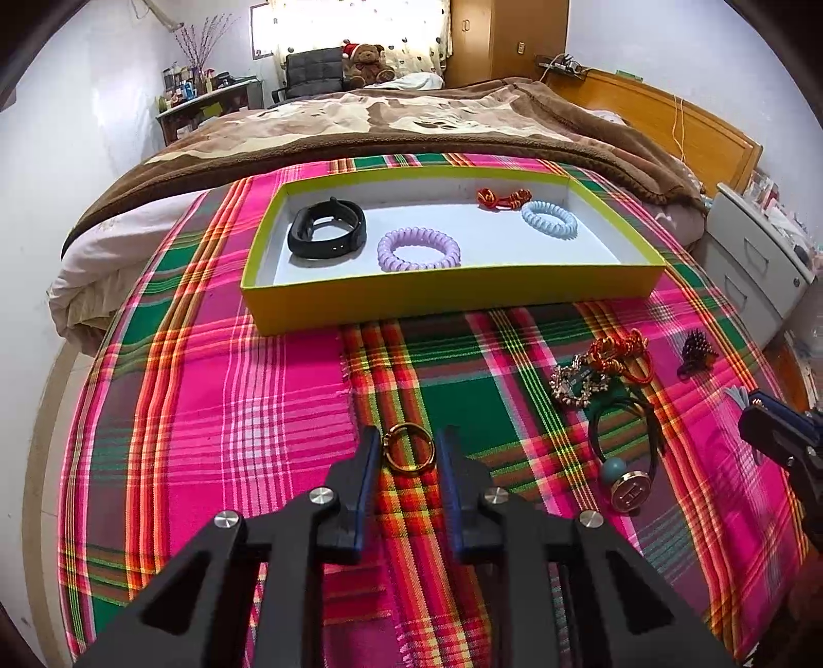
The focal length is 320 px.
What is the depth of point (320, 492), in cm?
8.0
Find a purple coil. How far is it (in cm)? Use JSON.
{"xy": [435, 240], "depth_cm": 20.6}
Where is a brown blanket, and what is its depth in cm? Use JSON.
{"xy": [510, 116], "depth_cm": 97.2}
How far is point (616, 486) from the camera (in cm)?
10.4
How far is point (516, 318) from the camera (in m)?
0.174
